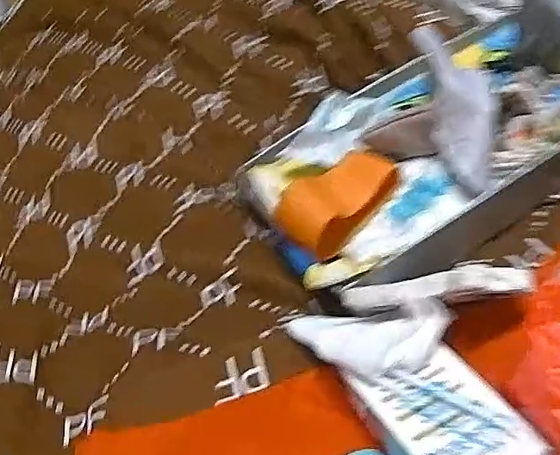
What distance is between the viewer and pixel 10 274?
0.52m

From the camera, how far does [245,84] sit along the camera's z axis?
0.67 metres

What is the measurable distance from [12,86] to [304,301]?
1.638ft

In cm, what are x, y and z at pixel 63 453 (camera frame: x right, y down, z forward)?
(-13.0, 12.3, 34.4)

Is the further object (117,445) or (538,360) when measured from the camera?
(117,445)

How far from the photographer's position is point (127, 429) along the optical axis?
35.9cm

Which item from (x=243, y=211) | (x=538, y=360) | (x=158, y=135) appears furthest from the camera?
(x=158, y=135)

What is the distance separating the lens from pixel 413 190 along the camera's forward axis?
0.45m

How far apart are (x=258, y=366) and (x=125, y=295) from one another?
0.498 feet

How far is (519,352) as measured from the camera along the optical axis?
0.32 m

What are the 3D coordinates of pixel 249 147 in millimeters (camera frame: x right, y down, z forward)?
(-31, -79, 636)

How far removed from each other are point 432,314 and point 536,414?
3.42 inches

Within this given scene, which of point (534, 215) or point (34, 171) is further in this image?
point (34, 171)

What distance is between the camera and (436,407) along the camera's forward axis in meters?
0.29

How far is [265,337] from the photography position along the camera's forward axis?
394mm

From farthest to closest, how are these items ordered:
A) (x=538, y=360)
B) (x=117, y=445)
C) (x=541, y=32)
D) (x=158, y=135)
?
(x=158, y=135)
(x=541, y=32)
(x=117, y=445)
(x=538, y=360)

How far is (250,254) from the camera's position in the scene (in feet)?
1.57

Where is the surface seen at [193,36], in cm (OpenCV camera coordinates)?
(-10.1, -21.2, 69.2)

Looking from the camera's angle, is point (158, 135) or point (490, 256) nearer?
point (490, 256)

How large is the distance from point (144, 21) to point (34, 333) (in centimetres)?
42.3

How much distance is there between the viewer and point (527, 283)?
0.31 m

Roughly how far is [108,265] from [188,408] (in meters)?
0.18

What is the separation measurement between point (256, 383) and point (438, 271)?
13.6 cm
